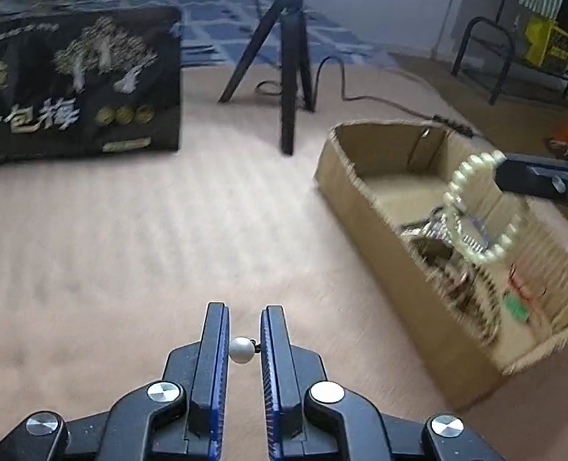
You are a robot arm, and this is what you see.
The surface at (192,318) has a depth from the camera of 258 millimetres.
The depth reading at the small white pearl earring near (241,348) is 116 millimetres.
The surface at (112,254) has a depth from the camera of 281 millimetres.
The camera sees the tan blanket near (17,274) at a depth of 246 millimetres.
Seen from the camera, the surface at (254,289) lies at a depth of 286 millimetres.
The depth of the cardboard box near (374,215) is 286 millimetres.
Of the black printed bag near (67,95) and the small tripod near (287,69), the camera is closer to the black printed bag.
